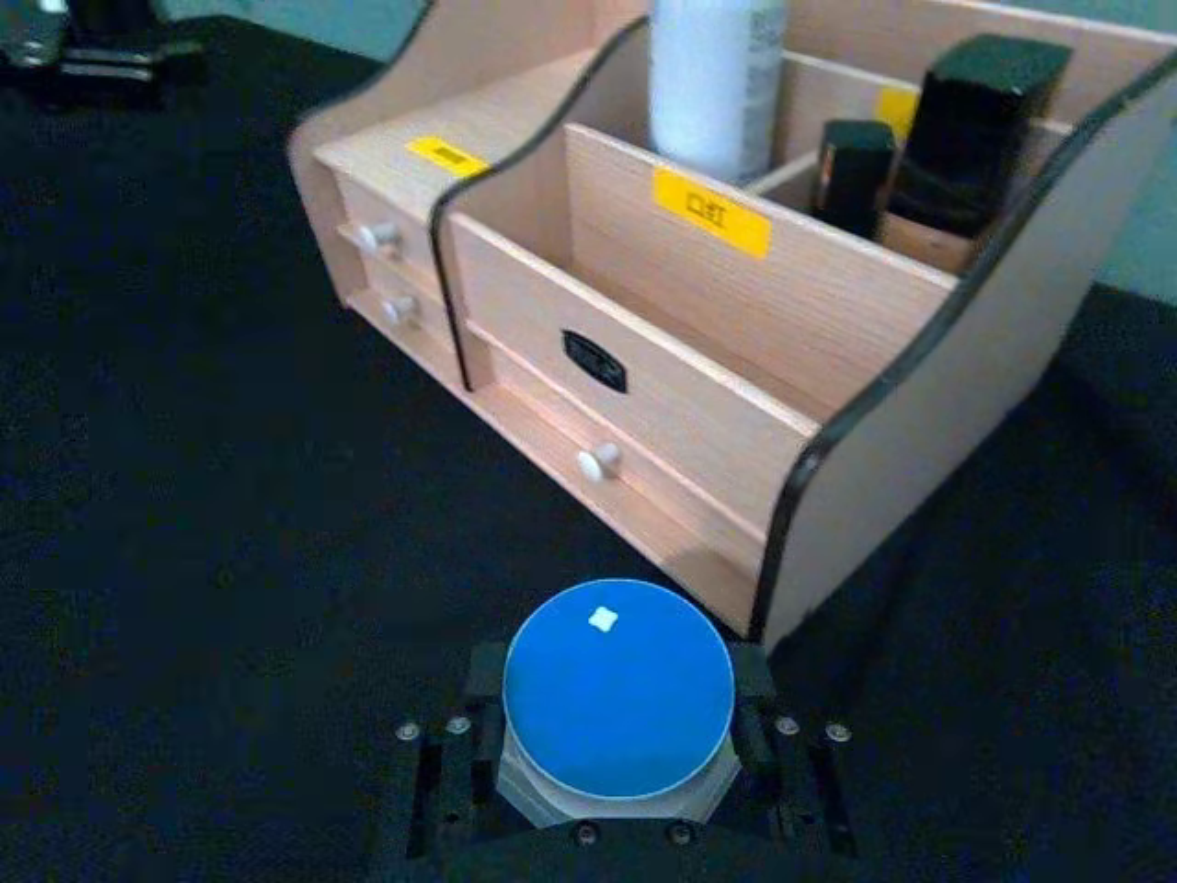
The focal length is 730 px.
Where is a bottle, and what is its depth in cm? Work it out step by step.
Location: (712, 46)
Edges: (651, 91), (777, 91)
Span in pixels = 777 − 651 = 126 px
Physical span ≈ 4.2 cm
Depth = focal length × physical span ÷ span in pixels = 730 × 4.2 ÷ 126 = 24.3 cm
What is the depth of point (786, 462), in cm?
18.5
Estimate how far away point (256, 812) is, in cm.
21.0
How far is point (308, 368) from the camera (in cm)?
34.8
